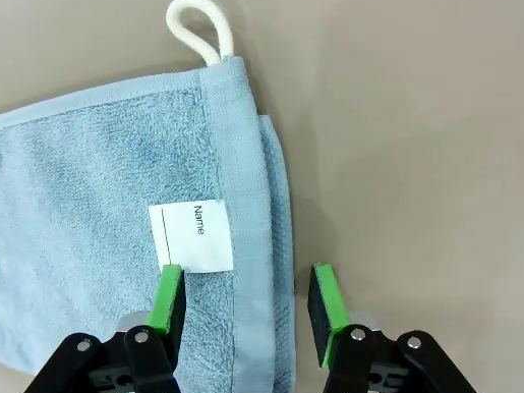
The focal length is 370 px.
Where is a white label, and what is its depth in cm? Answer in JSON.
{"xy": [190, 231], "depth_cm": 15.7}
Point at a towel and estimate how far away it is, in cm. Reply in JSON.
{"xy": [33, 250], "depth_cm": 19.1}
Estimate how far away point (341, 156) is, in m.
0.140
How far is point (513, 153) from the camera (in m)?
0.121
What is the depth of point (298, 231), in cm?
15.2
